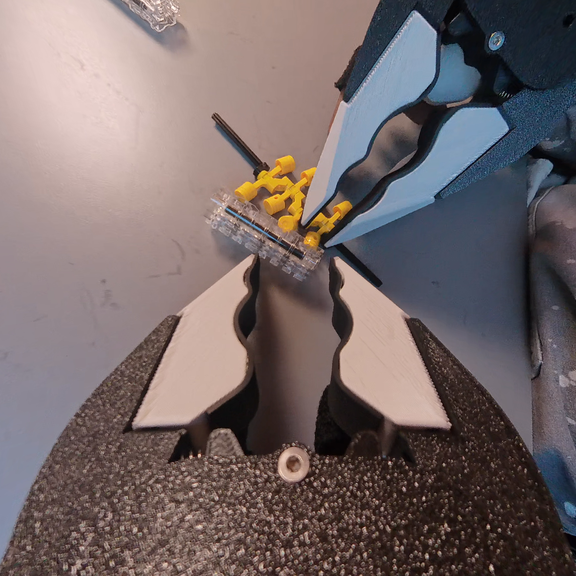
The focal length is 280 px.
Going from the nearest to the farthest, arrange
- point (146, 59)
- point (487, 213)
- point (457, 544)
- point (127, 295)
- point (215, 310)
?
1. point (457, 544)
2. point (215, 310)
3. point (127, 295)
4. point (146, 59)
5. point (487, 213)

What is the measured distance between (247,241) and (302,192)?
0.06m

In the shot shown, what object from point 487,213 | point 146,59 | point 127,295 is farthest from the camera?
point 487,213

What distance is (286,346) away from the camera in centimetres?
15.5

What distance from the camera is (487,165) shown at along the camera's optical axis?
13.1 centimetres

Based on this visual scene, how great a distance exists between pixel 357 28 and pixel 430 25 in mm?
174

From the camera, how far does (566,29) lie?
103mm

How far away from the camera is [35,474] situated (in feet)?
0.38

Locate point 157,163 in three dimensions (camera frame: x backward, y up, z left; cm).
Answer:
(-16.2, 7.2, 7.5)

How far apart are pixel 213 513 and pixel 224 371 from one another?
0.03 meters

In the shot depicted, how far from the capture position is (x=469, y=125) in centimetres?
12.5

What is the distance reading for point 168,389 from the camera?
0.234 ft

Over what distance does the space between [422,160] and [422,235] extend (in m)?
0.08

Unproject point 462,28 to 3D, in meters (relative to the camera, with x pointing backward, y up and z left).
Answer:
(-0.111, 0.106, -0.072)

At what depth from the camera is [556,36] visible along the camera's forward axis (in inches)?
4.11

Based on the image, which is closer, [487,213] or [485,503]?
[485,503]

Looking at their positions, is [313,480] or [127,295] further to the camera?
[127,295]

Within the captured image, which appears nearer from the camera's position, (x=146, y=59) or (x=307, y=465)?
(x=307, y=465)

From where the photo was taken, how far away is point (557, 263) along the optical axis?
189 mm

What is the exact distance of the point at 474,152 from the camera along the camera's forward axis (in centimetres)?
12.9

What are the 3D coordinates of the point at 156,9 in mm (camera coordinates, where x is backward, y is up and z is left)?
(-174, 172, 81)

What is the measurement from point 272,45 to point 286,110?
58mm

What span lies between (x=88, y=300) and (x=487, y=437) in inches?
6.37
